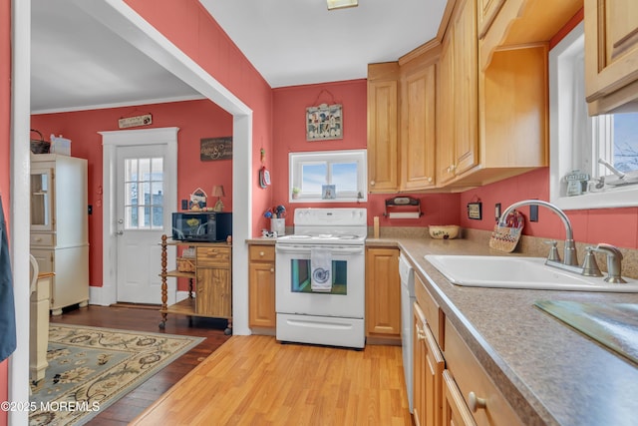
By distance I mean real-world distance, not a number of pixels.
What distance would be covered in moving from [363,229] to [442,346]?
2038 mm

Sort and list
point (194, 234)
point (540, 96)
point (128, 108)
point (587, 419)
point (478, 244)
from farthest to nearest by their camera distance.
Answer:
1. point (128, 108)
2. point (194, 234)
3. point (478, 244)
4. point (540, 96)
5. point (587, 419)

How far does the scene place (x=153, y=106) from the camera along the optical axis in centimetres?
352

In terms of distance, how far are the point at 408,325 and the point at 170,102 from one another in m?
3.55

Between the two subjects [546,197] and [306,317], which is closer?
[546,197]

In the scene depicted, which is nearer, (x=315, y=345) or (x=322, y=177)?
(x=315, y=345)

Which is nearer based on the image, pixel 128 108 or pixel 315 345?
pixel 315 345

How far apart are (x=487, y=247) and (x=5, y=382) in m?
2.37

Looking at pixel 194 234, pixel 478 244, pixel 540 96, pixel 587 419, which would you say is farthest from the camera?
pixel 194 234

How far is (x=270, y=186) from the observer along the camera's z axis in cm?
323

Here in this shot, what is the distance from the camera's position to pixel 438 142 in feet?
7.63

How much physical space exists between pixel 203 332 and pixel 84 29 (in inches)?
106

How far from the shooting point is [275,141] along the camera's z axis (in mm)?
3281

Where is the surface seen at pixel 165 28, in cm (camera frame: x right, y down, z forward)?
(-85, -102, 158)

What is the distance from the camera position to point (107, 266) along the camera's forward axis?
140 inches

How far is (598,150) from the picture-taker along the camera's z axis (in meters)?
1.24

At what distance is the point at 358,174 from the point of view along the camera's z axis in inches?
123

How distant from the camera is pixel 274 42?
93.3 inches

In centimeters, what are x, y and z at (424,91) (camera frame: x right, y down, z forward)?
(89, -102, 241)

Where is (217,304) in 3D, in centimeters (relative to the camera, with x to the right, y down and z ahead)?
(-97, 88, 276)

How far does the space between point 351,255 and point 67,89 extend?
357 centimetres

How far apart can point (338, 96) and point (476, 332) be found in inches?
117

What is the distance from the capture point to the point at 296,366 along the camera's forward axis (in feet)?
7.03
